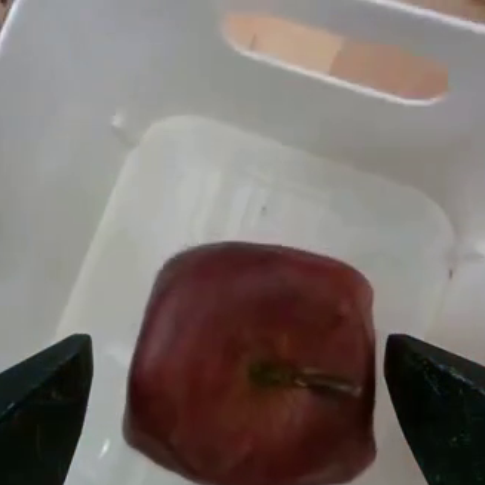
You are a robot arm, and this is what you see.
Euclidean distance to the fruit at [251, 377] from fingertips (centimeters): 1.4
